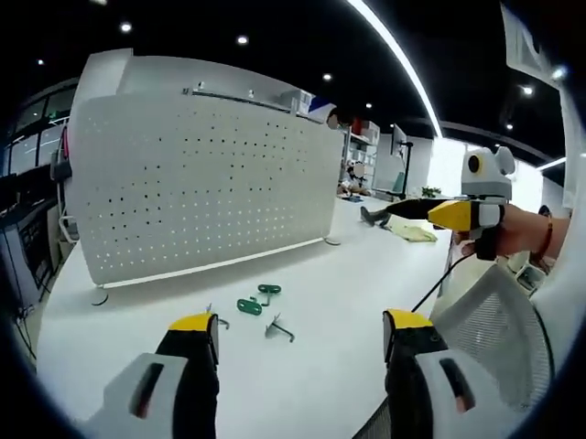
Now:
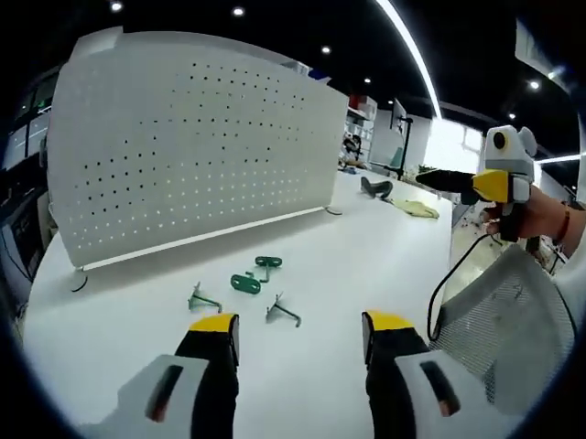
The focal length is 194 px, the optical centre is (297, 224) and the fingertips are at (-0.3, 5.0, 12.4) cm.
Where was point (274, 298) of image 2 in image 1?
[273, 318]
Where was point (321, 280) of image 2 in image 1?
[316, 304]
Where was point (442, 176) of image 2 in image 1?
[413, 206]
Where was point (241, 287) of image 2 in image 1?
[245, 309]
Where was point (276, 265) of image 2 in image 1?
[277, 292]
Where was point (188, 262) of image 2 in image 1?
[199, 287]
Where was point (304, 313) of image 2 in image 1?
[299, 331]
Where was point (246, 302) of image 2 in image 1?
[250, 321]
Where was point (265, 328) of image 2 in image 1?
[264, 343]
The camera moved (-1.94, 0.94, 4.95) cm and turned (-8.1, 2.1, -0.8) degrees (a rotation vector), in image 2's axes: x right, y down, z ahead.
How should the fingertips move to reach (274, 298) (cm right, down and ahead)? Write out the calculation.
Same point in image 1: (273, 318)
Lens distortion: too large to triangulate
Depth ≈ 25.6 cm
Right of the camera ≈ -3.2 cm
Down from the camera ≈ 10.5 cm
From the fingertips = (right, down, depth) − fingertips = (-3.2, 10.5, 25.6) − (-0.3, 5.0, 12.4) = (-2.9, 5.5, 13.2) cm
Would closing now pinch that exact spot? no
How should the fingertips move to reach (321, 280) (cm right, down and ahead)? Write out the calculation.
Same point in image 1: (316, 304)
Lens distortion: small
With the camera's turn undone = (316, 304) rotated by (8.1, -2.1, 0.8) degrees = (307, 274)
Parallax in x = 307 − 321 = -14 px
Pixels from centre = 307 − 297 = 10 px
Depth = (focal length × move right − pixels from centre × move ahead) ÷ parallax = (194 × (-1.94) − 10 × 4.95) ÷ (-14) = (-376.36 − 49.5) ÷ (-14) = -425.86 ÷ (-14) = 30.4 cm
Right of the camera ≈ 3.9 cm
Down from the camera ≈ 9.1 cm
From the fingertips = (right, down, depth) − fingertips = (3.9, 9.1, 30.4) − (-0.3, 5.0, 12.4) = (4.2, 4.1, 18.0) cm
Would closing now pinch that exact spot? no
